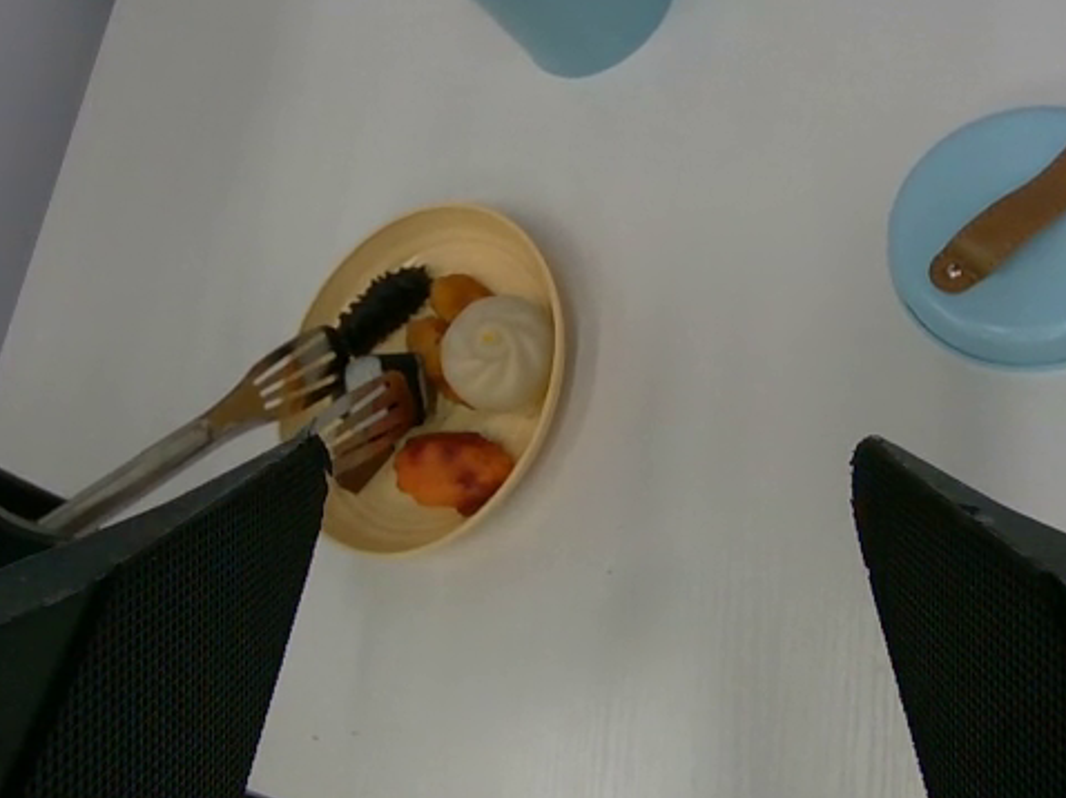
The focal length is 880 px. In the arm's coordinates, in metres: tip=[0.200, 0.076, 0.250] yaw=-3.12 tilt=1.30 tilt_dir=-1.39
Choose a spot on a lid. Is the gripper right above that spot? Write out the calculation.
Lid: pixel (1038, 275)
Spot straight below the gripper: (894, 578)
Error right in the image ~ 0.072 m
Error up in the image ~ 0.105 m
Image right, in the arm's axes = (cos(yaw), sin(yaw)) = (cos(-3.12), sin(-3.12)) = (-1.000, -0.022)
Image up, in the arm's axes = (-sin(yaw), cos(yaw)) = (0.022, -1.000)
Move = error right * image right + error up * image up = 0.072 * (-1.000, -0.022) + 0.105 * (0.022, -1.000) = (-0.070, -0.107) m
Target = tip + move = (0.200, 0.076) + (-0.070, -0.107) = (0.130, -0.031) m
Distance to move = sqrt((-0.070)**2 + (-0.107)**2) = 0.128 m
Lined up (within 0.02 m)? 0.128 >= 0.02, so no
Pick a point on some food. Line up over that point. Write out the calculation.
Food: pixel (458, 473)
Spot straight below the gripper: (894, 578)
Error right in the image ~ -0.203 m
Error up in the image ~ 0.058 m
Image right, in the arm's axes = (cos(yaw), sin(yaw)) = (cos(-3.12), sin(-3.12)) = (-1.000, -0.022)
Image up, in the arm's axes = (-sin(yaw), cos(yaw)) = (0.022, -1.000)
Move = error right * image right + error up * image up = -0.203 * (-1.000, -0.022) + 0.058 * (0.022, -1.000) = (0.204, -0.054) m
Target = tip + move = (0.200, 0.076) + (0.204, -0.054) = (0.404, 0.022) m
Distance to move = sqrt(0.204**2 + (-0.054)**2) = 0.211 m
Lined up to begin with (within 0.02 m)? 0.211 >= 0.02, so no
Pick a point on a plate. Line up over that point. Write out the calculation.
Plate: pixel (453, 239)
Spot straight below the gripper: (894, 578)
Error right in the image ~ -0.224 m
Error up in the image ~ 0.200 m
Image right, in the arm's axes = (cos(yaw), sin(yaw)) = (cos(-3.12), sin(-3.12)) = (-1.000, -0.022)
Image up, in the arm's axes = (-sin(yaw), cos(yaw)) = (0.022, -1.000)
Move = error right * image right + error up * image up = -0.224 * (-1.000, -0.022) + 0.200 * (0.022, -1.000) = (0.228, -0.195) m
Target = tip + move = (0.200, 0.076) + (0.228, -0.195) = (0.428, -0.119) m
Distance to move = sqrt(0.228**2 + (-0.195)**2) = 0.300 m
Lined up to begin with (within 0.02 m)? 0.300 >= 0.02, so no
